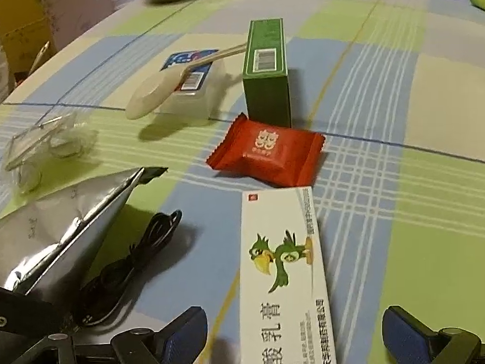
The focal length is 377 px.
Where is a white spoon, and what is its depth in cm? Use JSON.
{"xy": [151, 94], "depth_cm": 26.9}
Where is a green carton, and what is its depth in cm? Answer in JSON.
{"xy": [266, 72], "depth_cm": 23.9}
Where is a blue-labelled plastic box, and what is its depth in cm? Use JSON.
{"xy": [191, 86], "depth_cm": 28.1}
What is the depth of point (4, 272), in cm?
14.0
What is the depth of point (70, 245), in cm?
15.5
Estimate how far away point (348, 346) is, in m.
0.173
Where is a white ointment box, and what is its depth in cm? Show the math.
Position in the image: (286, 287)
Endpoints: (239, 304), (328, 300)
Apparent span = sqrt((328 - 239)^2 + (304 - 300)^2) = 89 px
Real span: about 4.3 cm
Distance from the camera = focal length * real span / apparent span = 377 * 4.3 / 89 = 18.2 cm
